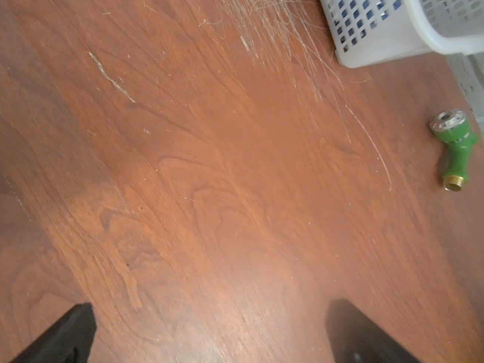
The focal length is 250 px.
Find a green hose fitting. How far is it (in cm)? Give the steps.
Position in the image: (453, 147)
Edges: (448, 111), (465, 183)
Apparent span = sqrt((465 - 448)^2 + (183 - 111)^2) = 74 px
Real span: about 9.5 cm
Distance from the camera = focal length * real span / apparent span = 250 * 9.5 / 74 = 32.1 cm
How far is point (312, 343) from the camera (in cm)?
24.5
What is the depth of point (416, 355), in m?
0.29
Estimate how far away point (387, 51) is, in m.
0.27
